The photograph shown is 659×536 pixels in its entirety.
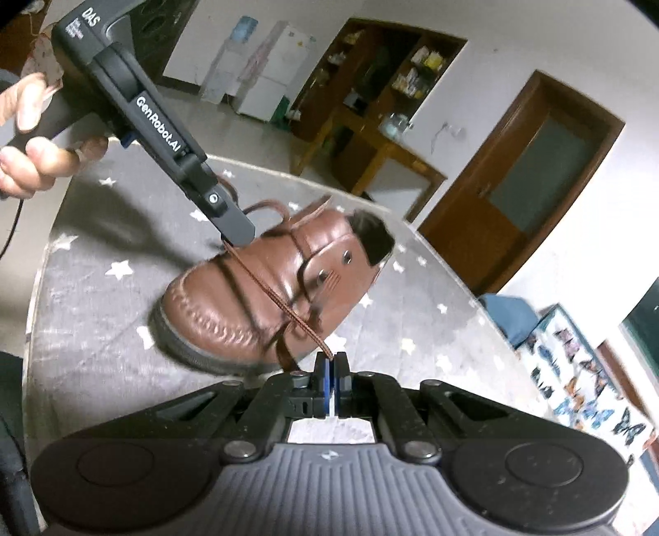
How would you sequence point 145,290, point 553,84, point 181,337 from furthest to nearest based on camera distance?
1. point 553,84
2. point 145,290
3. point 181,337

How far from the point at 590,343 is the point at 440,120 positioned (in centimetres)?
215.1

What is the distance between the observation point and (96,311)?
0.545ft

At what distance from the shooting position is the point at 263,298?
7.18 inches

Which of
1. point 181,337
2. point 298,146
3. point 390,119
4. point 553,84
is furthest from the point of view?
point 298,146

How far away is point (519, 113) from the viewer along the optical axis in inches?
69.40

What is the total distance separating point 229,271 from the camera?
0.178 m

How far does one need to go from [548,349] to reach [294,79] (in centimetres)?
434.9

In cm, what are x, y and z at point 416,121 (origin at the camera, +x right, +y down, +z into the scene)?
(80.9, -153.4, 248.8)

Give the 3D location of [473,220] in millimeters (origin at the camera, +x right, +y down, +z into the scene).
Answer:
(1208, -543, 2325)

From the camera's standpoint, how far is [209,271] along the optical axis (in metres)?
0.176

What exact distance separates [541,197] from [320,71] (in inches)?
135.68

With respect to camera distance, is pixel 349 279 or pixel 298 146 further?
pixel 298 146

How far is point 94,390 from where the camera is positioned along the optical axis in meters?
0.131

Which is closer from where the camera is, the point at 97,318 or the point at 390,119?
the point at 97,318

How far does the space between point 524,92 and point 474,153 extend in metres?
0.722

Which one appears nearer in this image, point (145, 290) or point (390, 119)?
point (145, 290)

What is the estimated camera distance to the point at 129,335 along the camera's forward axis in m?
0.172

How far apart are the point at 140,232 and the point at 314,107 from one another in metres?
4.291

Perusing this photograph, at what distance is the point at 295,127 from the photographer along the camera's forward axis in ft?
13.038

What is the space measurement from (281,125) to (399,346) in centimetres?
430.7

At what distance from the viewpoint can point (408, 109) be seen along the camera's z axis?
8.769 feet

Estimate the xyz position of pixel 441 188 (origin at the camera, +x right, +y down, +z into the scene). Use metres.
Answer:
(0.926, -0.804, 2.322)
